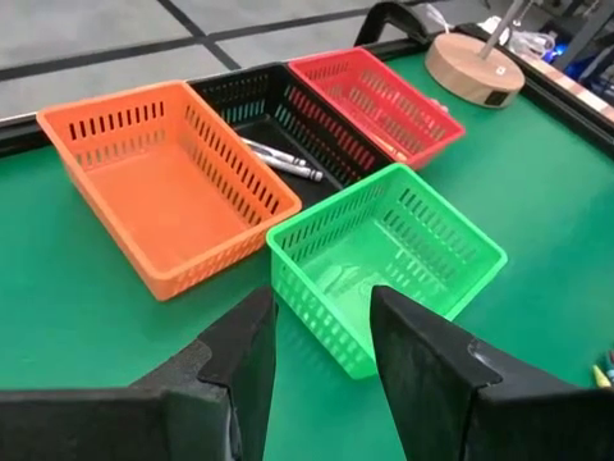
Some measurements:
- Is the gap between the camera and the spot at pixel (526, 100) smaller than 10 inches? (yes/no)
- no
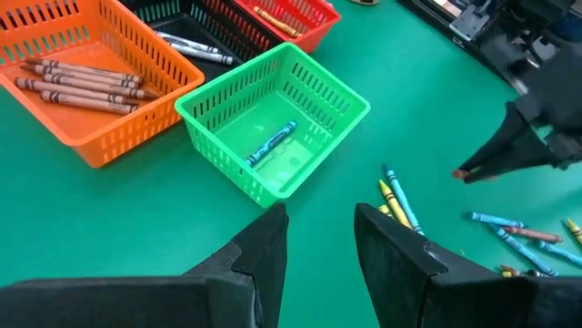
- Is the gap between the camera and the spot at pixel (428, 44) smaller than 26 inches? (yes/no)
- yes
